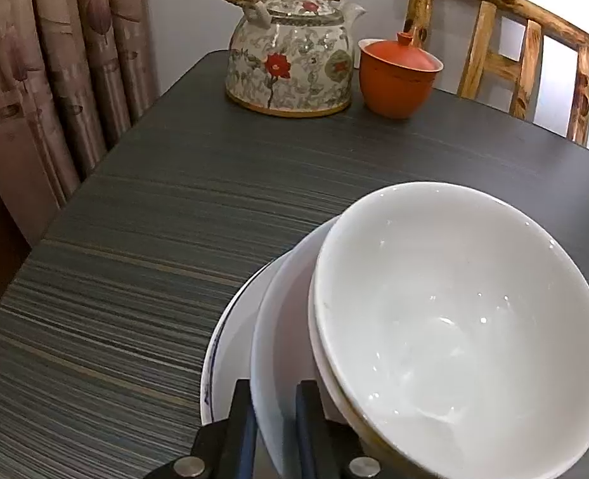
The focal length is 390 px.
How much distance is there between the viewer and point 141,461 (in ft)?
0.485

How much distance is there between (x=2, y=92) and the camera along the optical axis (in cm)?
46.9

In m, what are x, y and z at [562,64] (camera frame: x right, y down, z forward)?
(0.493, -0.340, 0.542)

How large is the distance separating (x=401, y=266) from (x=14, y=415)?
0.663ft

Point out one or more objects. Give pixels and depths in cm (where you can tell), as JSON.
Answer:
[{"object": "dark striped table", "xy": [167, 241], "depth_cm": 24.3}, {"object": "white plate", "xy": [275, 406], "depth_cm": 10.6}, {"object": "blue-rimmed plate", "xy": [215, 355]}, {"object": "wooden chair", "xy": [530, 60], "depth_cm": 51.9}, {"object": "orange lidded cup", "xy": [399, 70], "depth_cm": 33.7}, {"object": "floral teapot", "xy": [290, 58], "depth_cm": 32.7}]

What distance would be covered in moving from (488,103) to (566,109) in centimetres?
17.9

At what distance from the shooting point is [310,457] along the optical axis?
0.077 metres

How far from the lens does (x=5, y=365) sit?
0.548ft

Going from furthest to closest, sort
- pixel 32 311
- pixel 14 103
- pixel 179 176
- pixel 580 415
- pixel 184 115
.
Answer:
pixel 14 103 → pixel 184 115 → pixel 179 176 → pixel 32 311 → pixel 580 415

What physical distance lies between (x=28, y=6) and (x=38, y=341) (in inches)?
21.81

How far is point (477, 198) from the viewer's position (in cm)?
14.3

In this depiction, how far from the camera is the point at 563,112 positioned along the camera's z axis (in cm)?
60.2

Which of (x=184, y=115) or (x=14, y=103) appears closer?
(x=184, y=115)

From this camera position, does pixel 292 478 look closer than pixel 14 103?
Yes

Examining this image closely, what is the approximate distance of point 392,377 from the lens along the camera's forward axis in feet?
0.423

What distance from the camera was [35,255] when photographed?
0.734ft

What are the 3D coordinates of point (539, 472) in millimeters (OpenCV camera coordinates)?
(71, 62, 79)
